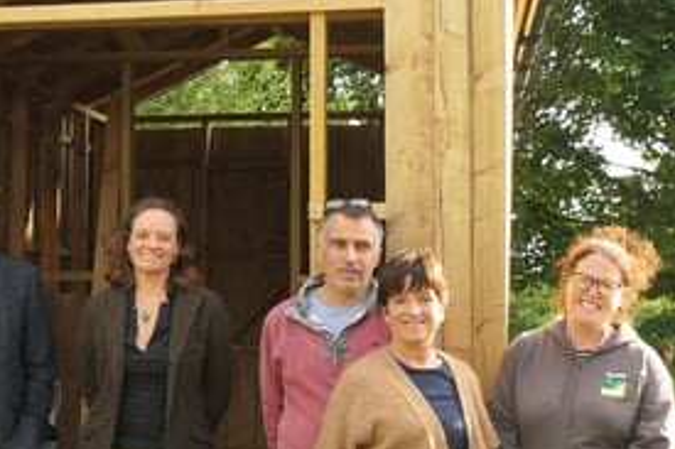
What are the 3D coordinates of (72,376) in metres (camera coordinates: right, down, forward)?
(-1.44, 0.83, 5.92)

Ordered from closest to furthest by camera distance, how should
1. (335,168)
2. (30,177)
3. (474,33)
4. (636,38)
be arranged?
1. (474,33)
2. (30,177)
3. (335,168)
4. (636,38)

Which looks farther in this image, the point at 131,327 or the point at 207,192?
the point at 207,192

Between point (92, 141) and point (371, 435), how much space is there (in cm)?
616

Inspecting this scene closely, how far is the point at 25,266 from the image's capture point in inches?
145

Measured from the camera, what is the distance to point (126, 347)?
349 centimetres

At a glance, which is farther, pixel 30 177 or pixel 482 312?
pixel 30 177

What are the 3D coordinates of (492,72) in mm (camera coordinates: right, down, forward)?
(503, -500, 3765)

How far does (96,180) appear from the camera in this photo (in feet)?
28.5

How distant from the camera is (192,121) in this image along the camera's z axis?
9.56m

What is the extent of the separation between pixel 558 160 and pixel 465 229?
1127 cm

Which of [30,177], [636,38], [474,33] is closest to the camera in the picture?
[474,33]

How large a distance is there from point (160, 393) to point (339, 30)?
438 centimetres

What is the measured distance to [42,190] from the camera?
746 centimetres

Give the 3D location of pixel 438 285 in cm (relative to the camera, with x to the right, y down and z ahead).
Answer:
(27, 17, 305)

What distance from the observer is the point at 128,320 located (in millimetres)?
3516

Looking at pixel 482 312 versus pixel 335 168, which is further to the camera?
pixel 335 168

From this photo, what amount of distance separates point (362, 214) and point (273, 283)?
6179 mm

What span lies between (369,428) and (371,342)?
0.36m

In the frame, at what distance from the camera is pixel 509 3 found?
3.88 m

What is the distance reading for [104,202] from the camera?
24.8ft

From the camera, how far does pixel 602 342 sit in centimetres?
328

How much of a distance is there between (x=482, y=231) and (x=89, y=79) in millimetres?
4817
